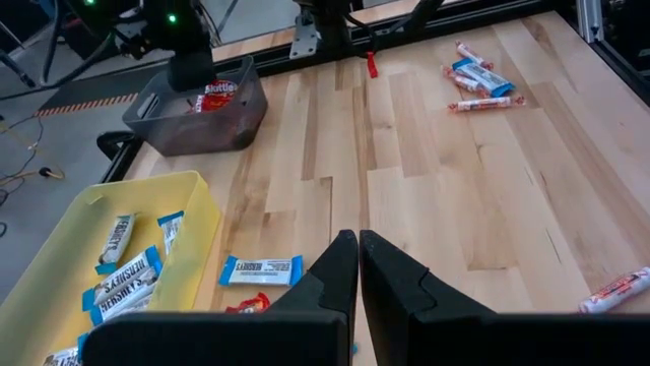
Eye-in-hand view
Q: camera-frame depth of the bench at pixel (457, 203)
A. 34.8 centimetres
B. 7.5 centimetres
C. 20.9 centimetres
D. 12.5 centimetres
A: A.
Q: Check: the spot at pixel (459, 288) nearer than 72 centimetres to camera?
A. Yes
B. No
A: A.
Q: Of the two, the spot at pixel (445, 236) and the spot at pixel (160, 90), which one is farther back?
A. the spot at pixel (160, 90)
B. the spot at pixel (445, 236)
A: A.
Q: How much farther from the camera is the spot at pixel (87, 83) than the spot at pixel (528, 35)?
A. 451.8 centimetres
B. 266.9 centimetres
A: B.
